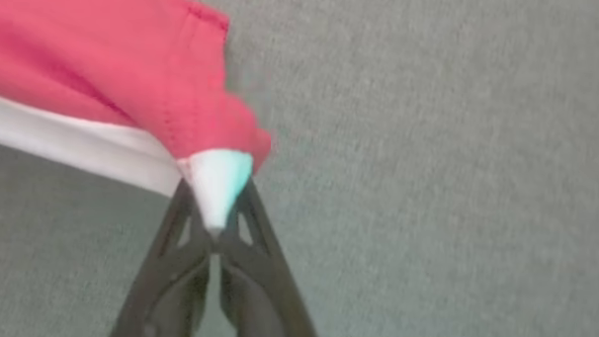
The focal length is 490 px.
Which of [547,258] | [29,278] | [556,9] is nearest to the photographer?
[29,278]

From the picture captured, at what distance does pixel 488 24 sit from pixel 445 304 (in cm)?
14.2

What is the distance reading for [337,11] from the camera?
24.1 cm

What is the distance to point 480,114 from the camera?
24.6 centimetres

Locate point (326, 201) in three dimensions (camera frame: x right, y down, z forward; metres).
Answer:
(0.011, 0.014, 0.214)

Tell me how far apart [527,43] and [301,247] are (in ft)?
0.526

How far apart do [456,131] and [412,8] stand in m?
0.066

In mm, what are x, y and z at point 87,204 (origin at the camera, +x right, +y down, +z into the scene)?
(-86, 15, 188)

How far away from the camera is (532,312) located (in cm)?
22.7

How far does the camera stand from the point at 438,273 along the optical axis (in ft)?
0.722

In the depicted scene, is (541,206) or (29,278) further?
(541,206)

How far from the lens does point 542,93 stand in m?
0.260

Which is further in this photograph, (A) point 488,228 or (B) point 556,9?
(B) point 556,9

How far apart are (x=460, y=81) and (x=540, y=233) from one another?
0.077m

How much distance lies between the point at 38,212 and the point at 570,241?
23.1 cm

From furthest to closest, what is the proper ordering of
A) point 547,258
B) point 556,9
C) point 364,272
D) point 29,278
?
1. point 556,9
2. point 547,258
3. point 364,272
4. point 29,278

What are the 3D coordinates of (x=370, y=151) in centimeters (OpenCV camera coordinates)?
(3.0, -0.8, 22.5)

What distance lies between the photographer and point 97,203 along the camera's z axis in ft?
0.621

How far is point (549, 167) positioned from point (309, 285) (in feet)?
0.419

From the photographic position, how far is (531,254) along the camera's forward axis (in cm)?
23.4

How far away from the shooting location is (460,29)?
0.846 ft

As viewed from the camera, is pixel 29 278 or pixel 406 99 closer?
pixel 29 278

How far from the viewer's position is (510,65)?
260 mm
